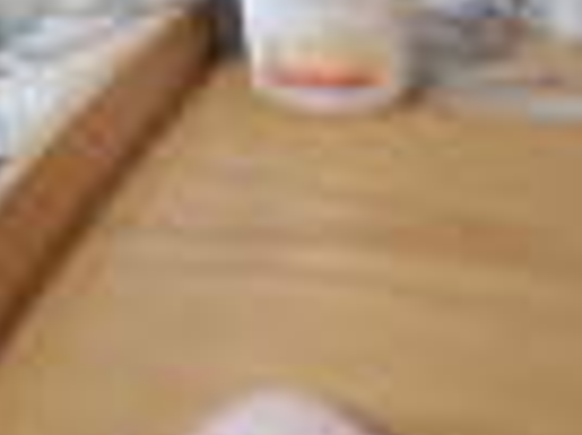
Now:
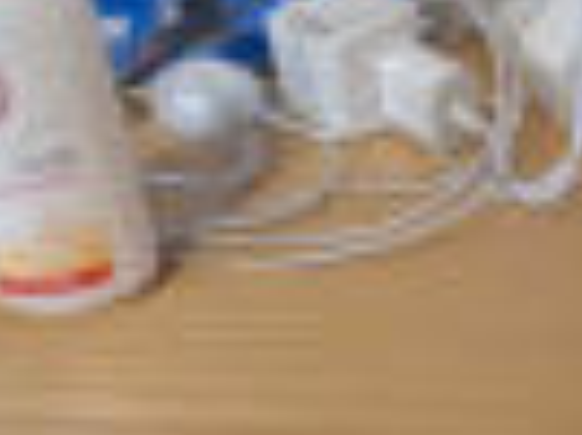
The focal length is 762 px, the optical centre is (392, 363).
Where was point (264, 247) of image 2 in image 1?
[494, 99]
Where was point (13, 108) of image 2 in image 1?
out of view
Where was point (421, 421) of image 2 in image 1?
out of view
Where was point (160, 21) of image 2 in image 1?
out of view
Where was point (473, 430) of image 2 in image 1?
out of view
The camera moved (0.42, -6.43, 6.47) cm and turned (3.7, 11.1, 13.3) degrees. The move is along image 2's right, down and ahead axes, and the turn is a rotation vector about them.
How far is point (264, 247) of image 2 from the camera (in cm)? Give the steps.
Match in image 1: (494, 99)
Lens distortion: too large to triangulate
Depth by eye ≈ 33.0 cm
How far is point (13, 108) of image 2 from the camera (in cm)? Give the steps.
Match in image 1: out of view, so can't triangulate
Depth by eye ≈ 22.6 cm
